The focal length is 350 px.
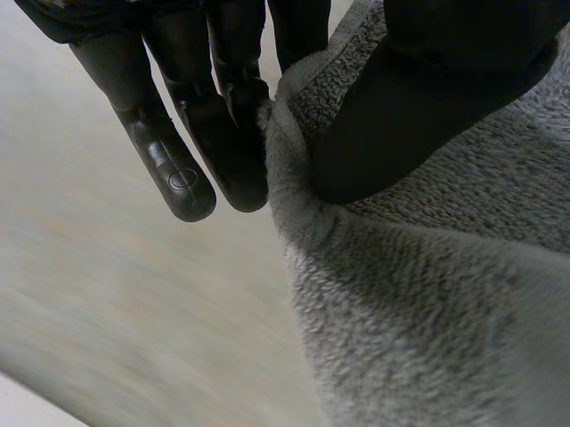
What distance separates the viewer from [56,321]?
530 mm

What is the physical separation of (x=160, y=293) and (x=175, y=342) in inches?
3.14

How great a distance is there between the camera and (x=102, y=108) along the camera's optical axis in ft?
1.774

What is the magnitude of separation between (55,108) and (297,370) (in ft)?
1.806

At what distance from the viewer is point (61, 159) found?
21.20 inches

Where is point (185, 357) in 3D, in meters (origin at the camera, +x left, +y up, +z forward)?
(0.153, -0.215, 0.532)

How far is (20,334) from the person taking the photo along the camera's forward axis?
1.733 feet

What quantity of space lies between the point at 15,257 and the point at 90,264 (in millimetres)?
116

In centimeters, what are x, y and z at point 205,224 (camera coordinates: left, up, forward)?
(12.4, -1.3, 54.1)

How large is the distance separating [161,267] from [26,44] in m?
0.402

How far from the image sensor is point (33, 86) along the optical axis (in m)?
0.533

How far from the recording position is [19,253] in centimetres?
53.3

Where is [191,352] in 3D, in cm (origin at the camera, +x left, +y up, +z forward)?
(14.3, -20.9, 53.2)

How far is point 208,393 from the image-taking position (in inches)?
20.84

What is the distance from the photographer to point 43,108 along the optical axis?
21.01 inches

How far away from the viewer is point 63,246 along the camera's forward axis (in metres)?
0.534

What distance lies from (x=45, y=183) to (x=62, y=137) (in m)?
0.077

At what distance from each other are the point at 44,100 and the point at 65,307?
321mm
